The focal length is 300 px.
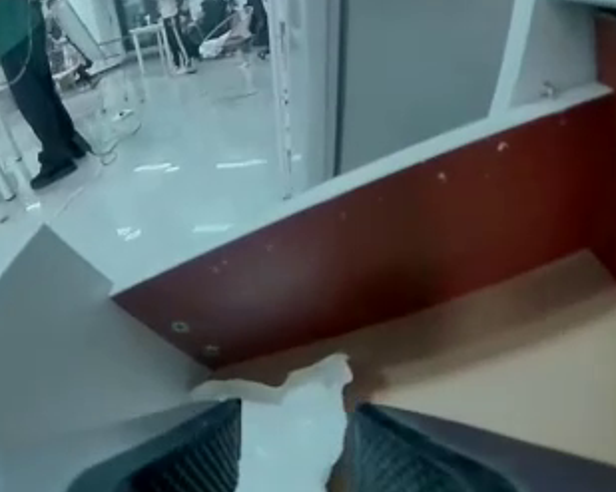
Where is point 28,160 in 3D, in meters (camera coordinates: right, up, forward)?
(-2.043, 0.655, 1.700)

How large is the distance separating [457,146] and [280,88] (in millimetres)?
917

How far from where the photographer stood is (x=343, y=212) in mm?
119

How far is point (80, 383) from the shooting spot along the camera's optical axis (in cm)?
13.2

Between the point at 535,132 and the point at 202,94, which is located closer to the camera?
the point at 535,132

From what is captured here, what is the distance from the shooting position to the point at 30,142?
195.0cm

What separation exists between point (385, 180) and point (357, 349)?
0.346 feet

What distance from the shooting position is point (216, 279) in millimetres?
145

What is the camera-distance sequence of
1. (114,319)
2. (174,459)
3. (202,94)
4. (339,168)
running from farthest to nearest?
(202,94)
(339,168)
(114,319)
(174,459)

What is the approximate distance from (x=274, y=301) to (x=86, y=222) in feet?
4.41

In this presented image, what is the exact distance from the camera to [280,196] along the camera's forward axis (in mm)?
1181

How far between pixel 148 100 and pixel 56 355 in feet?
10.50

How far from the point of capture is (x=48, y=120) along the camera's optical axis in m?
1.24

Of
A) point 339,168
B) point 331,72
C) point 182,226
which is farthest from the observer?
point 182,226

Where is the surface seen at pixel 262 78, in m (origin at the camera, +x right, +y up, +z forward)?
(-0.465, 1.742, 2.901)

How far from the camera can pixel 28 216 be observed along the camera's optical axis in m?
1.17

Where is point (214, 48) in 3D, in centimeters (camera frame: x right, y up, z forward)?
(-74.8, 161.4, 216.1)

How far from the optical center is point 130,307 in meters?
0.16

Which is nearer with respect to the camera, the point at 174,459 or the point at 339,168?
the point at 174,459

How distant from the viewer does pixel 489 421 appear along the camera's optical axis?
0.393 feet

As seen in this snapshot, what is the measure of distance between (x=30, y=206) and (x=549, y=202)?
192.7cm

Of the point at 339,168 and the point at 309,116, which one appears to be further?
the point at 339,168

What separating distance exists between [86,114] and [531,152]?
3.50 meters
